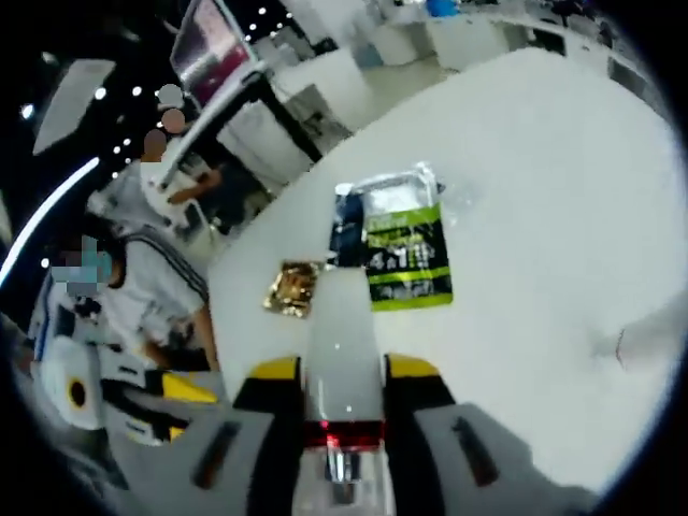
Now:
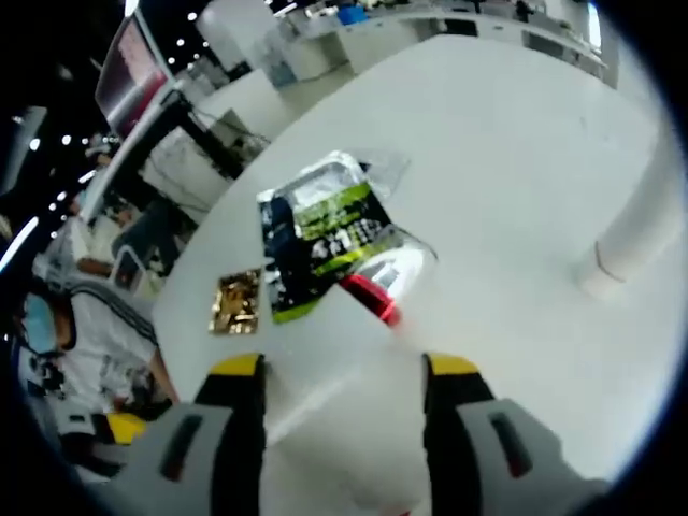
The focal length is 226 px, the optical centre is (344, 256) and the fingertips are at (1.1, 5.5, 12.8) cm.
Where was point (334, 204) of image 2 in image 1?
[404, 220]
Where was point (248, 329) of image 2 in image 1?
[300, 314]
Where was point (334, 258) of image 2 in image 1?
[388, 273]
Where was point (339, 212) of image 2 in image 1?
[406, 229]
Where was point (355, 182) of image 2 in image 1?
[429, 203]
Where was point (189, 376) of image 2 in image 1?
[235, 346]
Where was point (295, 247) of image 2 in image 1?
[357, 250]
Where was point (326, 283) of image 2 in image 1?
[377, 292]
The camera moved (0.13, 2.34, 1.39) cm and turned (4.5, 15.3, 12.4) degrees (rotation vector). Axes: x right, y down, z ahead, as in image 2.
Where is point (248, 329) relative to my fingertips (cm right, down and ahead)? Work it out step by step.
Match in image 1: (300, 314)
Lens distortion: too large to triangulate
Depth by eye ≈ 17.7 cm
Right of the camera ≈ -8.3 cm
Down from the camera ≈ 6.4 cm
Offset = (right, down, depth) − fingertips = (-8.3, 6.4, 17.7) − (1.1, 5.5, 12.8) = (-9.4, 0.9, 4.9) cm
Between the fingers? no
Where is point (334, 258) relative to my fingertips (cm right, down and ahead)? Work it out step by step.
Match in image 1: (388, 273)
Lens distortion: small
With the camera's turn undone = (388, 273) rotated by (-4.5, -15.3, -12.4) degrees = (332, 287)
Disparity in y = 287 − 258 = 29 px
Pixels from centre = 287 − 256 = 31 px
Depth = (focal length × move down − pixels from centre × move ahead) ÷ disparity = (226 × 2.34 − 31 × 1.39) ÷ 29 = (528.84 − 43.09) ÷ 29 = 485.75 ÷ 29 = 16.8 cm
Right of the camera = (x − centre x) × depth ÷ focal length = (334 − 344) × 16.8 ÷ 226 = -0.7 cm
Down from the camera = (y − centre y) × depth ÷ focal length = (258 − 256) × 16.8 ÷ 226 = 0.1 cm
Offset = (right, down, depth) − fingertips = (-0.7, 0.1, 16.8) − (1.1, 5.5, 12.8) = (-1.8, -5.4, 4.0) cm
Between the fingers? no
